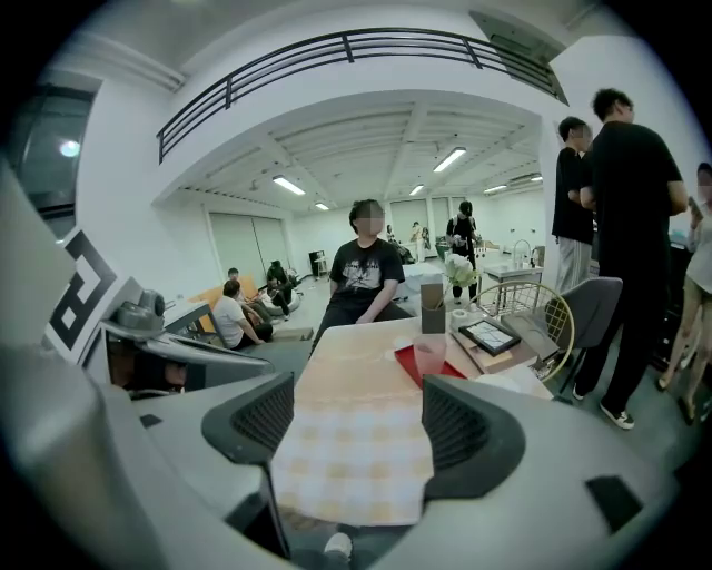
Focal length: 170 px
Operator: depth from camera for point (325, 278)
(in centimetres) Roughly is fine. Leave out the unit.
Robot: 532
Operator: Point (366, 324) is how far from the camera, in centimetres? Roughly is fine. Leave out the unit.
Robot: 70
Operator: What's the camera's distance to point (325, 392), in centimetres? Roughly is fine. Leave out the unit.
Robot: 39
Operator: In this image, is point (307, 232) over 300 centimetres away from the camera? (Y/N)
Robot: Y
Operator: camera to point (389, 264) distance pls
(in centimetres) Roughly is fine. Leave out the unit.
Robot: 106
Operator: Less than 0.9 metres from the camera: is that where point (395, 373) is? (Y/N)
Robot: Y
